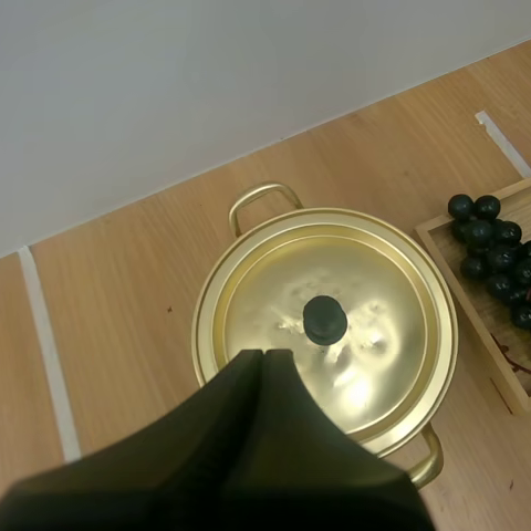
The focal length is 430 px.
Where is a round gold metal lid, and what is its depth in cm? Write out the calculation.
Position in the image: (378, 381)
Endpoints: (214, 270), (453, 367)
Size in the image = √((453 − 214)² + (367 − 270)²) = 258 px
Real size ≈ 16.8 cm
Depth = focal length × real size ÷ size in the image = 430 × 16.8 ÷ 258 = 28.0 cm
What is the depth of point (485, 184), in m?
0.395
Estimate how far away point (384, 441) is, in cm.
25.4
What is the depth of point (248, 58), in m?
0.323
